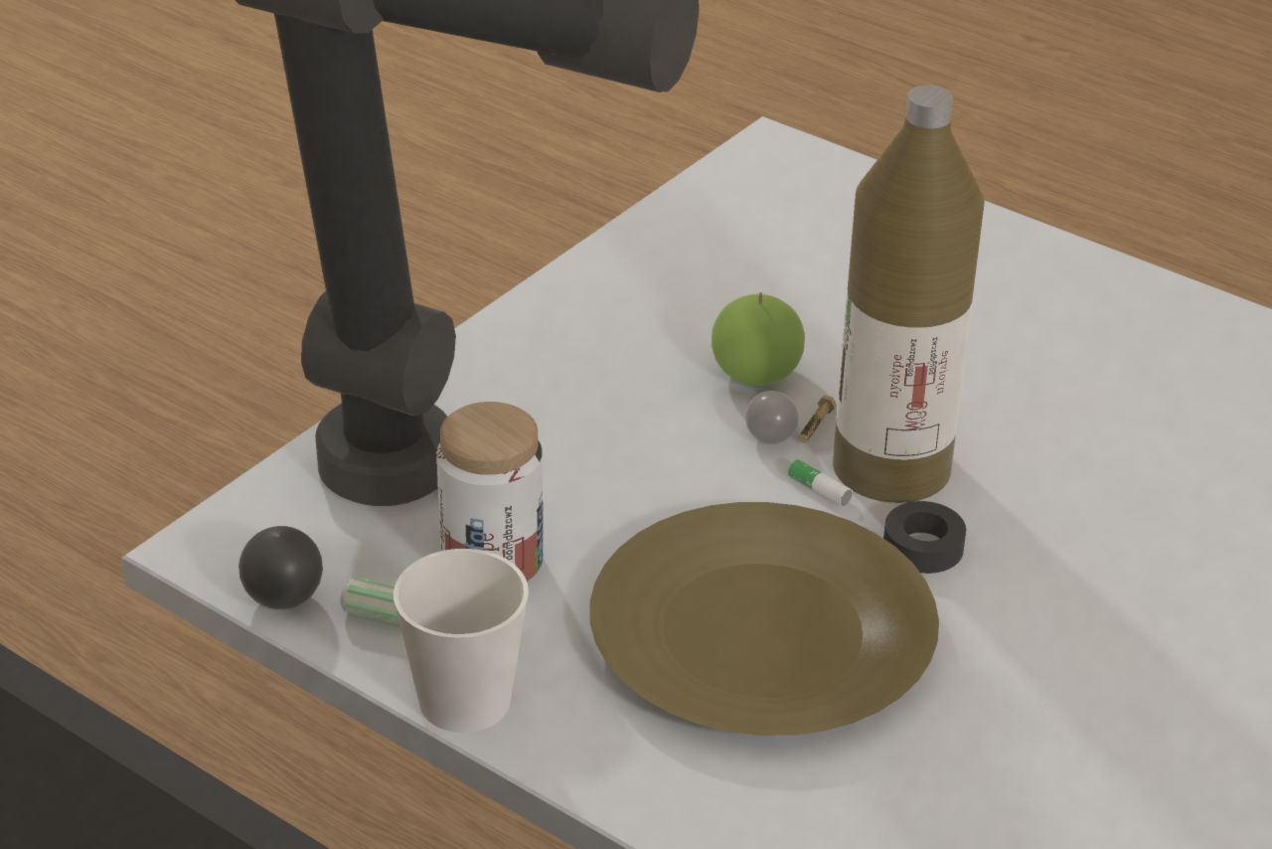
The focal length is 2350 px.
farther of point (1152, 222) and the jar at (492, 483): Point (1152, 222).
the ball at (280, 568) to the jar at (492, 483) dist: 0.15 m.
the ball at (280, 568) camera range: 1.57 m.
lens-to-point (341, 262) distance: 1.58 m.
